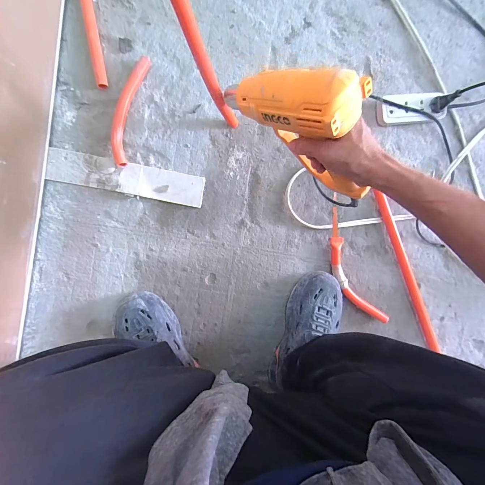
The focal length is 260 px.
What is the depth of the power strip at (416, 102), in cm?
59.1
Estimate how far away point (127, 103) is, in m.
0.497
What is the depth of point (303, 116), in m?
0.314
